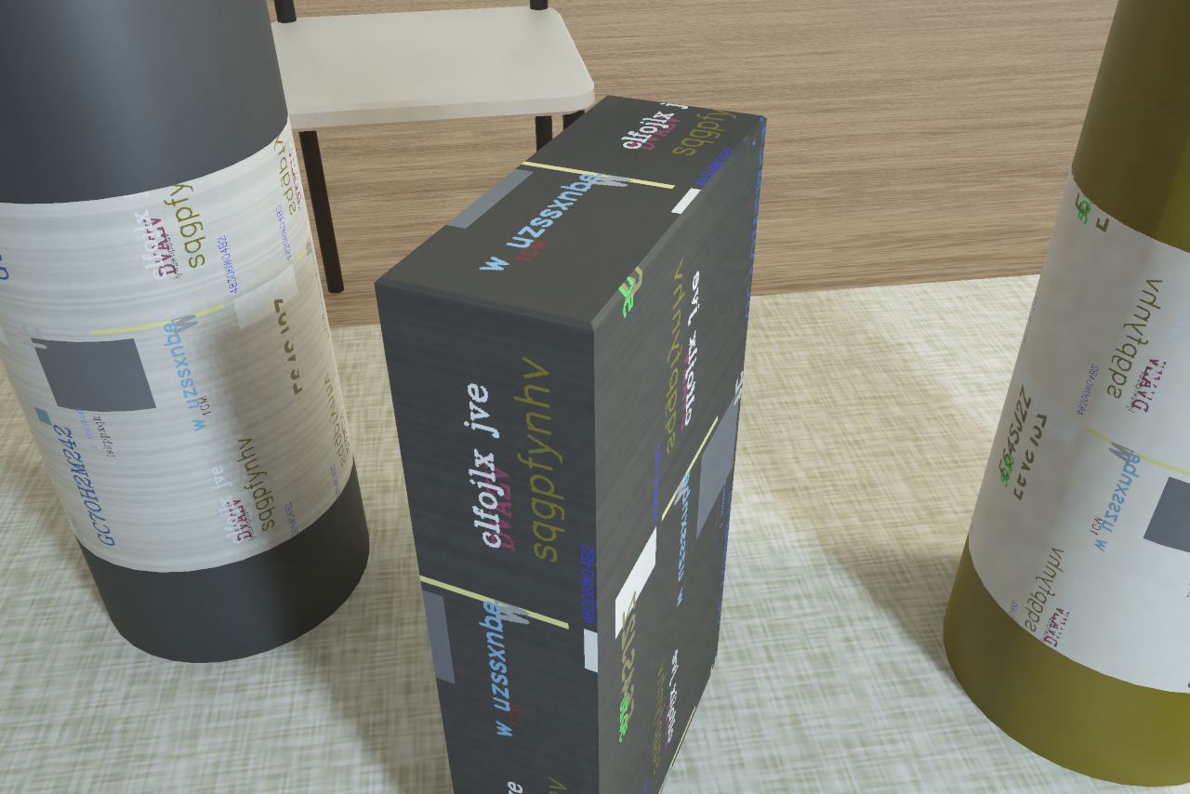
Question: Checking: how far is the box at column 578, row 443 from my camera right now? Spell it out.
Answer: Fifteen centimetres.

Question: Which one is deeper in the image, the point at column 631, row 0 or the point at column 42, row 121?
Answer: The point at column 631, row 0.

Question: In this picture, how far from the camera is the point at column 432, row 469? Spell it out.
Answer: Seventeen centimetres.

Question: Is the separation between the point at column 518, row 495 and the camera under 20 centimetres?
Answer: Yes.

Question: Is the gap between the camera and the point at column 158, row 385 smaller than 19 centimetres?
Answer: No.

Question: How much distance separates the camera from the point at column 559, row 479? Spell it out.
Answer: Sixteen centimetres.

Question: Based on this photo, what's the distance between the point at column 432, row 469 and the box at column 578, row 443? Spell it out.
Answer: Three centimetres.

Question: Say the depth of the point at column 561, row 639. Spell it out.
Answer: Eighteen centimetres.

